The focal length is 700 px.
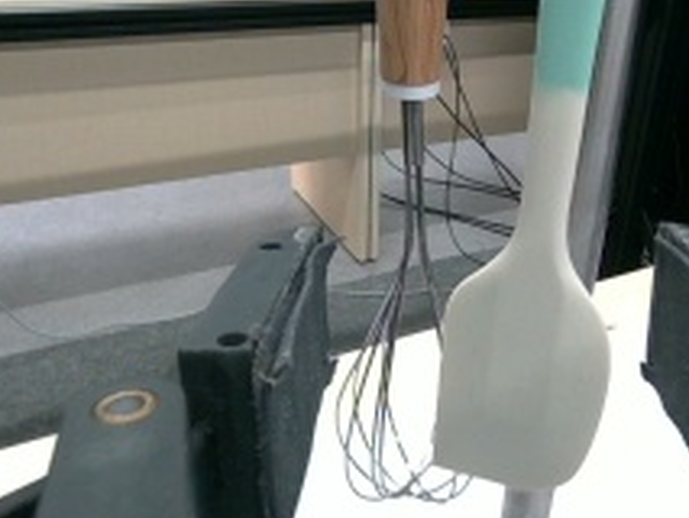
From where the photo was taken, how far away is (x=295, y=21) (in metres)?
1.131

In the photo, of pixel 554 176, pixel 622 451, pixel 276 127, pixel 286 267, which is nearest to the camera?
pixel 286 267

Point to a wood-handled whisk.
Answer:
(402, 386)

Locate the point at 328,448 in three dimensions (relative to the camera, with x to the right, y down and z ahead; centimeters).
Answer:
(-0.9, 12.1, 46.2)

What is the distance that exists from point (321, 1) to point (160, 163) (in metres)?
0.742

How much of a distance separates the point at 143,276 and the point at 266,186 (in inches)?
27.45

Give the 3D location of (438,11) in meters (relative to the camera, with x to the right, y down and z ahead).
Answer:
(0.023, -0.061, 0.170)

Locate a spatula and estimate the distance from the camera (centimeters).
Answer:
(522, 357), 16.7 centimeters

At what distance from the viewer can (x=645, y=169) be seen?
155.2 centimetres

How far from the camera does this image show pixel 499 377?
0.172 m

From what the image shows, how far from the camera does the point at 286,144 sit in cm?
183.6

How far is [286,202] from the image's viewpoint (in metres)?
2.500

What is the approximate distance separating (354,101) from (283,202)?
0.729 metres

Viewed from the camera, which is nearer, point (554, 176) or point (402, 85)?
point (554, 176)

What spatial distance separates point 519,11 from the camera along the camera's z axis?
129.0cm

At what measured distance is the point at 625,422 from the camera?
47.5cm

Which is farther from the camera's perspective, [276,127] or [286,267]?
[276,127]

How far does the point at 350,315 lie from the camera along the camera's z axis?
1821 millimetres

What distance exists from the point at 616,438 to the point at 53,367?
4.889 feet
